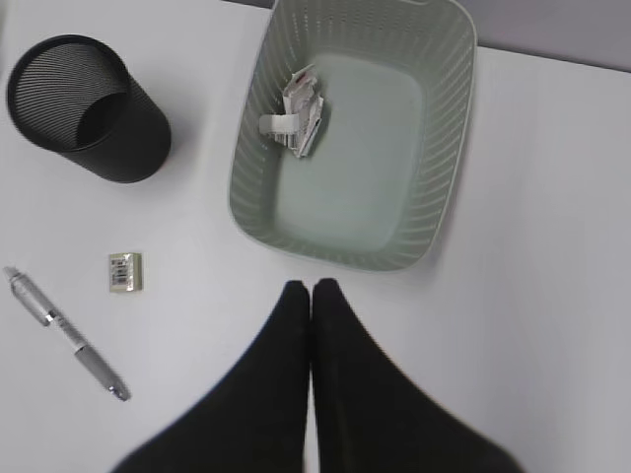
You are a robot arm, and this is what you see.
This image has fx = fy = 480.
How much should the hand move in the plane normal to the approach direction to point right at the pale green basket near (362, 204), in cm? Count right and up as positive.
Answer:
4.6, -8.2
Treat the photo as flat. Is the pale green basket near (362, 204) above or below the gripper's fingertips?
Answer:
Above.
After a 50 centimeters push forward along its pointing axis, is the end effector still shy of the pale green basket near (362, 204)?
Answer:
No.
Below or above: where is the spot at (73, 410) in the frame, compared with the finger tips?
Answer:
Below.
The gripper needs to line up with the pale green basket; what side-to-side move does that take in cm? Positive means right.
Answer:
4.6
